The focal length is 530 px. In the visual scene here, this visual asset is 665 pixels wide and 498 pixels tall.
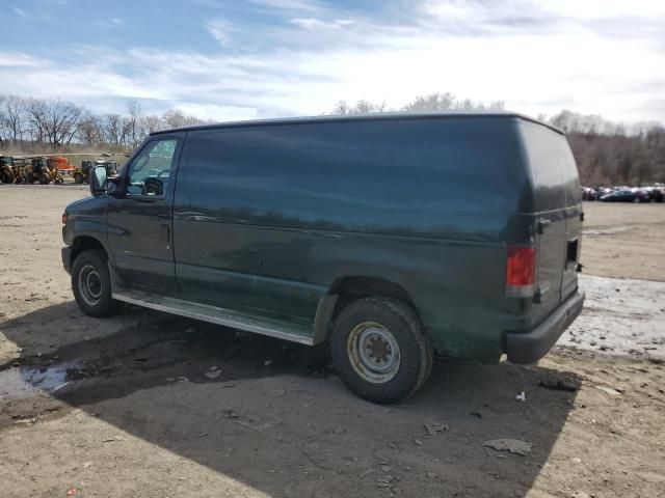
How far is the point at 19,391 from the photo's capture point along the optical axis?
4.51 m

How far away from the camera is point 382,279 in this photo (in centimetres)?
422

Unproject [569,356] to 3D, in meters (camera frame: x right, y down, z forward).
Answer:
(2.50, 1.13, 5.54)

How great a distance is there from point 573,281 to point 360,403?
2290 mm

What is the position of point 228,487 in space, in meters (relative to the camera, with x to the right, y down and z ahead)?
(-0.63, 1.44, 3.18)

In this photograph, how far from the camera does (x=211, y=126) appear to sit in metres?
5.30

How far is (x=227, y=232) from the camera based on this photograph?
501 cm

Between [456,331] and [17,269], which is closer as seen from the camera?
[456,331]

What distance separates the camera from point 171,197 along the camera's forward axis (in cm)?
544

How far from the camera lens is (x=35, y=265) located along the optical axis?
32.6 feet

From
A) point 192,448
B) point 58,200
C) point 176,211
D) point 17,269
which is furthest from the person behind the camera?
point 58,200

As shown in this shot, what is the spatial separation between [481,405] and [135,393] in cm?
294

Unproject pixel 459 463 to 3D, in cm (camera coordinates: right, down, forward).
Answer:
(84, 142, 348)

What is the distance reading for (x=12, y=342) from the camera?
18.7 ft

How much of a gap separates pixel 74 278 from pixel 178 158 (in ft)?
8.23

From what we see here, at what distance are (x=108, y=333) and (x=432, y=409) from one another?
3.83 metres

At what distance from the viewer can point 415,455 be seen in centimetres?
356

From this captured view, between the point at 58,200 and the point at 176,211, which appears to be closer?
the point at 176,211

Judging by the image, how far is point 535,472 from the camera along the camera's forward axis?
11.1ft

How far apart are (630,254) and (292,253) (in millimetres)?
12252

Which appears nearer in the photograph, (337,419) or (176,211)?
(337,419)

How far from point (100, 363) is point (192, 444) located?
199 cm

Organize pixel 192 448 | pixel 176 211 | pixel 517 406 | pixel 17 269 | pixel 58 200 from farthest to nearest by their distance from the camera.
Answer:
pixel 58 200
pixel 17 269
pixel 176 211
pixel 517 406
pixel 192 448
